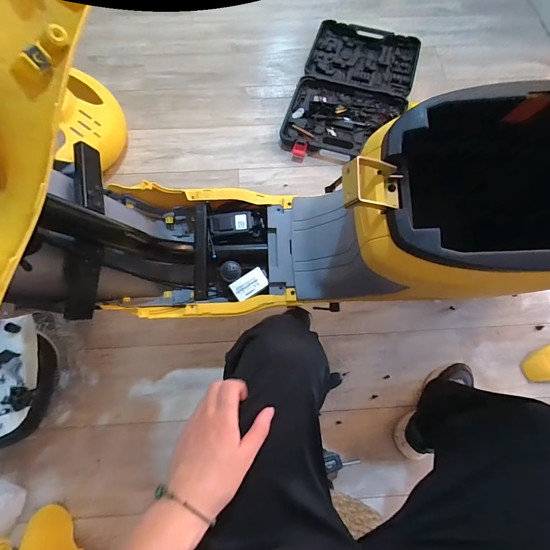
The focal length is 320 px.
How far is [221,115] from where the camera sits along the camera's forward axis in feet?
4.01

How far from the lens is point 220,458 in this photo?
31.5 cm

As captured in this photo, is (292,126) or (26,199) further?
(292,126)

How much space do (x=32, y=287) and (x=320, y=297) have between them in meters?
0.51

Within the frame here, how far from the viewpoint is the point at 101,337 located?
882 mm

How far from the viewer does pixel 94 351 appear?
0.87 meters

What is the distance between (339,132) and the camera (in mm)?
1147

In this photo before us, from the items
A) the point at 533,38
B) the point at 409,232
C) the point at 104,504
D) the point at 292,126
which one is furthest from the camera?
the point at 533,38

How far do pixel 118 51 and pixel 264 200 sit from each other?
1080mm

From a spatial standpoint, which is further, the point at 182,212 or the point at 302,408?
the point at 182,212

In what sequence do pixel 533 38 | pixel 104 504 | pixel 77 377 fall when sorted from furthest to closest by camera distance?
pixel 533 38 → pixel 77 377 → pixel 104 504

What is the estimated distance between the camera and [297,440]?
1.248 feet

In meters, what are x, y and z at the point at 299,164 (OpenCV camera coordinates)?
(0.087, -0.385, 1.117)

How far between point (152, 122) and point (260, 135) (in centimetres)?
41.0

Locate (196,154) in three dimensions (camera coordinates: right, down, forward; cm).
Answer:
(-28.2, -43.4, 115.2)

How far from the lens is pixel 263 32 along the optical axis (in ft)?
4.50

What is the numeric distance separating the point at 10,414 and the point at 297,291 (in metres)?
0.73

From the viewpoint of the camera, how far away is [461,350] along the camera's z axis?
0.93m

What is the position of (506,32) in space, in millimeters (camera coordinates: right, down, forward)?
(985, -1031, 1361)

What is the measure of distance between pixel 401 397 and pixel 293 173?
0.77m

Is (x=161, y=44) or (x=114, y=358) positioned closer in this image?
(x=114, y=358)

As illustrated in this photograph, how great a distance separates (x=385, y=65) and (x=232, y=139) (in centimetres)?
67.9

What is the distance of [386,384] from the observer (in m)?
0.87
